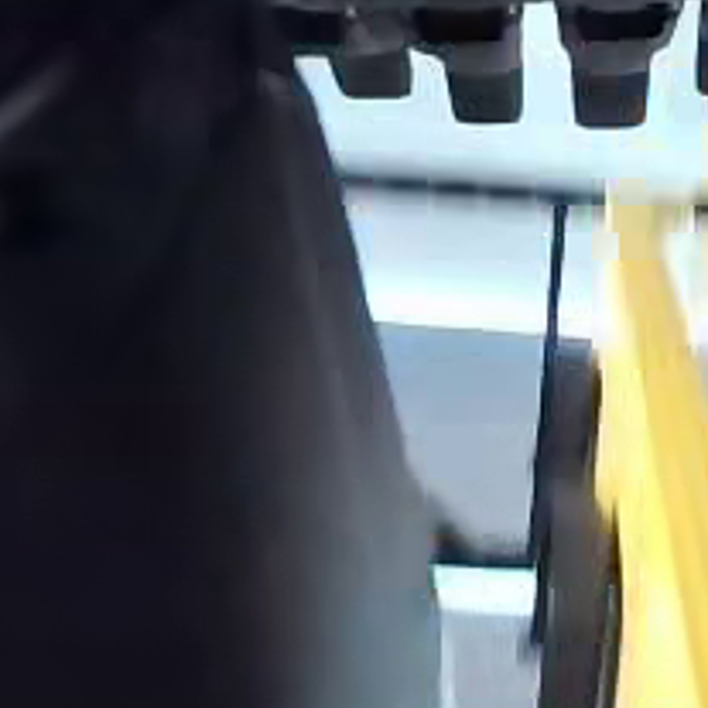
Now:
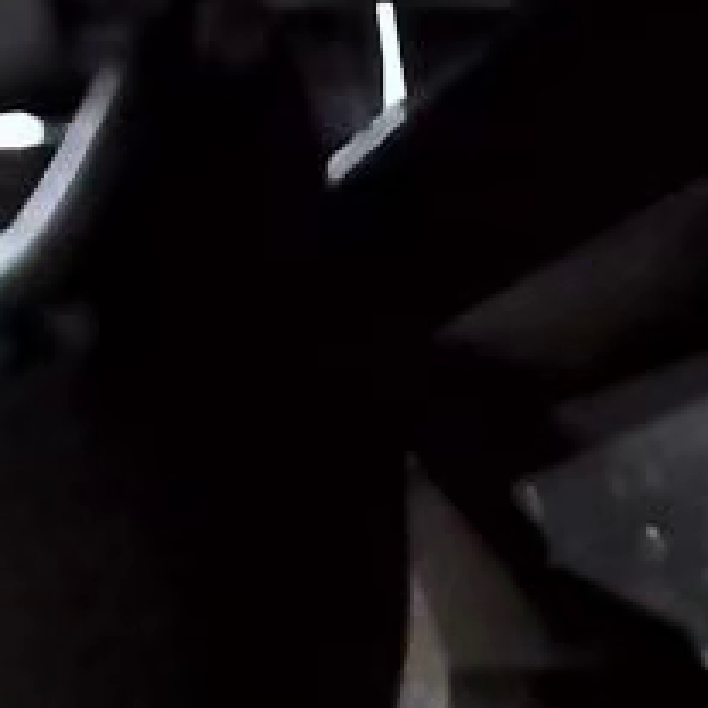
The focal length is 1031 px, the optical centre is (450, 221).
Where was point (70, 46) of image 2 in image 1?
moved
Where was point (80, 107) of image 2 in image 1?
moved
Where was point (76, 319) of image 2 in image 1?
moved
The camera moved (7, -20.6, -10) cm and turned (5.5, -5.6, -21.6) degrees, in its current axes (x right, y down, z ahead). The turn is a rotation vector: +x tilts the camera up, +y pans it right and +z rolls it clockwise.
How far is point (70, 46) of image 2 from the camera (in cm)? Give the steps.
In image 1: it moved, so can't triangulate
Estimated depth ≈ 6.2 cm
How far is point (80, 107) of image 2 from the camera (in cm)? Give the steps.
In image 1: it moved, so can't triangulate
Estimated depth ≈ 6.2 cm
